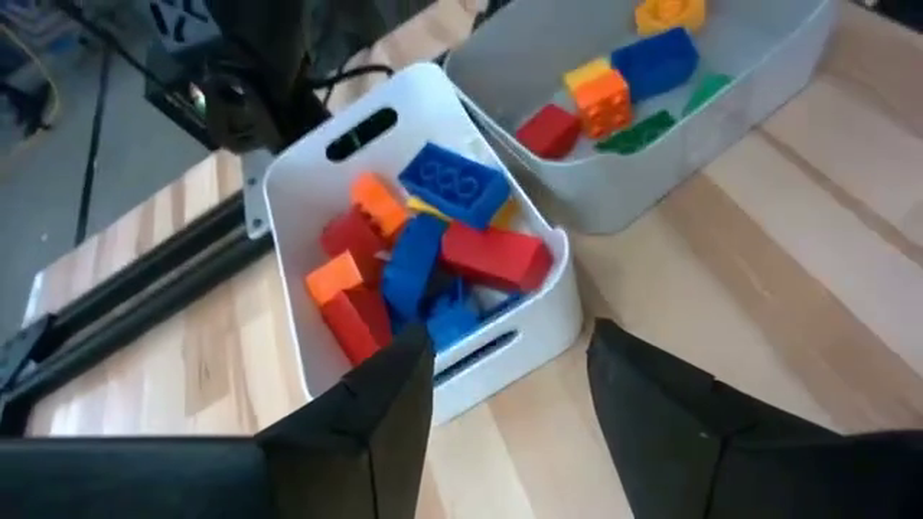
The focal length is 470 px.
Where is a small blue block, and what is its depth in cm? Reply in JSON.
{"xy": [456, 185], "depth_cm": 27.1}
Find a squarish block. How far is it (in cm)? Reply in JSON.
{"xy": [501, 258], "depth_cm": 26.3}
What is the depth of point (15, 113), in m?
3.237
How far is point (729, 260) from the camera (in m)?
0.246
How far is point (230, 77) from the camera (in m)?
0.281
